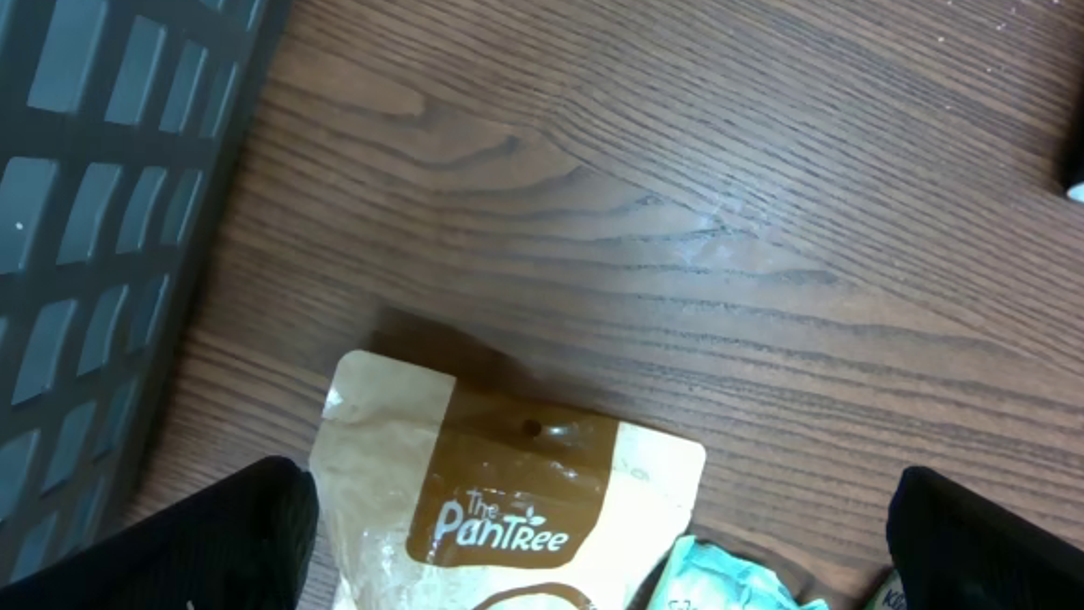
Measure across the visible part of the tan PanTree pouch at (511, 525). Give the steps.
Actual size ≈ 14.0 cm
Edges: (314, 472), (655, 564)
Size in pixels = sqrt((655 - 314)^2 + (564 - 472)^2) = 353 px
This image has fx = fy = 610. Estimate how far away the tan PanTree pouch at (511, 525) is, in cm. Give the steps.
Distance from the camera = focal length * actual size / size in pixels = 610 * 14.0 / 353 = 24.2 cm
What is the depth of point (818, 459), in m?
0.268
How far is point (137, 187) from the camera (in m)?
0.161
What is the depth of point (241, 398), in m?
0.249
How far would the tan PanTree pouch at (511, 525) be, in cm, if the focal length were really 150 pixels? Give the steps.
Distance from the camera = focal length * actual size / size in pixels = 150 * 14.0 / 353 = 5.9 cm
